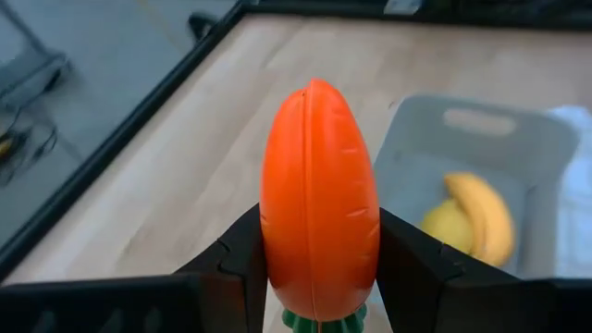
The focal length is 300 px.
How far away from the viewer does the carrot seen at (x=318, y=203) sit? Give it in centimetres. -> 7.1
How far from the camera would you say the surface at (x=245, y=222) is? Give it in centimetres. -> 8.8
Can you tell me which is farther away, the surface at (x=469, y=41) or the surface at (x=304, y=310)? -> surface at (x=469, y=41)
Distance from the carrot seen at (x=318, y=203) to the surface at (x=552, y=203)? Give it in centimetres. -> 26.1
For this image, is the surface at (x=180, y=20) less than 130 centimeters away from the camera? Yes or no? -> no
